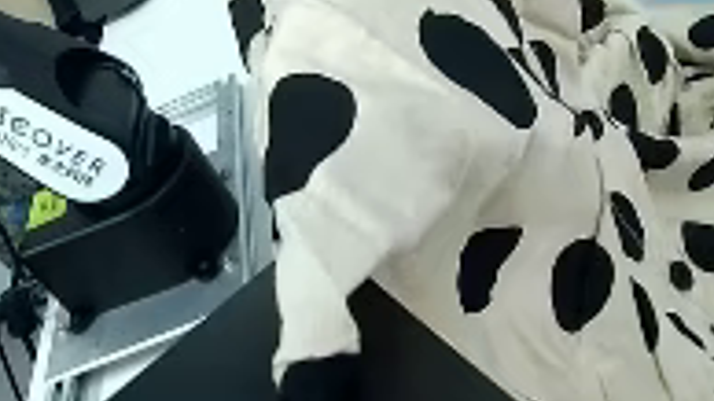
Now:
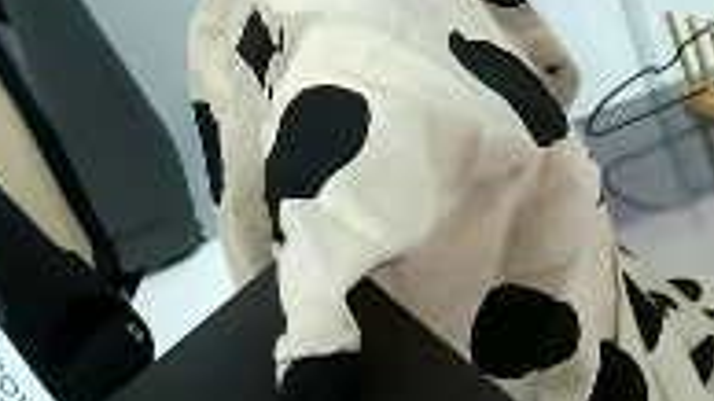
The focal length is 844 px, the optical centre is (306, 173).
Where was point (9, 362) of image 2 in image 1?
[41, 118]
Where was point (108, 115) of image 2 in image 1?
out of view
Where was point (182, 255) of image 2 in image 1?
[139, 1]
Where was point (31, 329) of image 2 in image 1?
[54, 87]
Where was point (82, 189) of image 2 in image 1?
out of view
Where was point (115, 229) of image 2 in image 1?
out of view
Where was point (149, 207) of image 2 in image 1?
out of view
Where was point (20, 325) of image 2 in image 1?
[44, 85]
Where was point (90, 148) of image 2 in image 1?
out of view
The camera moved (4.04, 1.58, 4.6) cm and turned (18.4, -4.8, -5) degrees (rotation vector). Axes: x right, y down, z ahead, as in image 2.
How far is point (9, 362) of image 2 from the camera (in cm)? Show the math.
In image 1: (41, 118)
Lens distortion: small
Without the rotation = (41, 118) rotated by (-18.4, 4.8, 5) degrees = (105, 371)
Parallax in x = 105 - 9 = 96 px
Pixels from centre = 105 - 306 = -201 px
Depth = (focal length * move right - pixels from centre * move ahead) / parallax = (844 * 4.04 - (-201) * 4.6) / 96 = (3409.76 - (-924.6)) / 96 = 4334.36 / 96 = 45.1 cm
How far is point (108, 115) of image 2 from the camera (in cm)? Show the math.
In image 1: out of view, so can't triangulate
Depth by eye: about 97.4 cm
